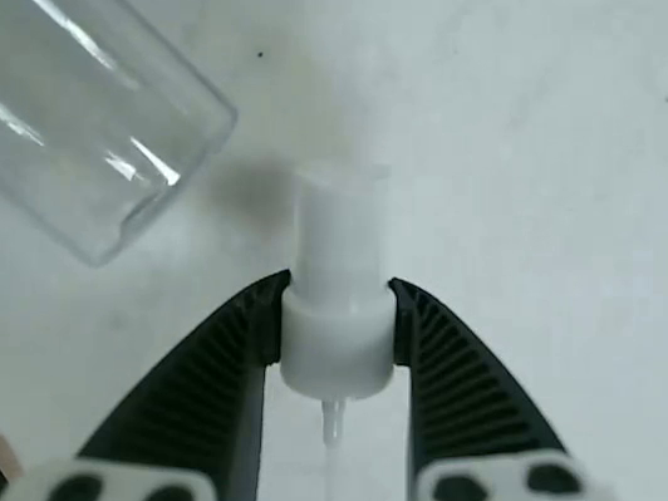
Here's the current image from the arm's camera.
Estimate the distance between the camera and the surface at (137, 67). Measure in centimetres. Number only.
Answer: 12.5
i need the depth for the surface at (604, 191)
Measure in centimetres. Number only.
Answer: 13.8
What distance is the surface at (168, 78) from the camera at (centimetres)? Number only.
Answer: 12.6
Along the viewing direction, how far away is the surface at (59, 236) (centimetres)? Number only.
Answer: 14.5
